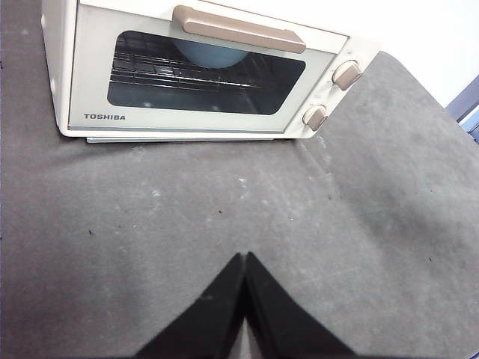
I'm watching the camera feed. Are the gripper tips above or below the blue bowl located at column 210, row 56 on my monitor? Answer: Below.
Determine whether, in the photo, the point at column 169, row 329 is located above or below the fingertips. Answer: Below.
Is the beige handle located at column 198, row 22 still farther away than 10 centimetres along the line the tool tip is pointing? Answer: Yep.
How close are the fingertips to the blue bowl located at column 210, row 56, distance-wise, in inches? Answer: 11.4 inches.
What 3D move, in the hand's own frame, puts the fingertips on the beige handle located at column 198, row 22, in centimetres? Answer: 4.0 centimetres to the left, 9.4 centimetres up, 21.1 centimetres forward.
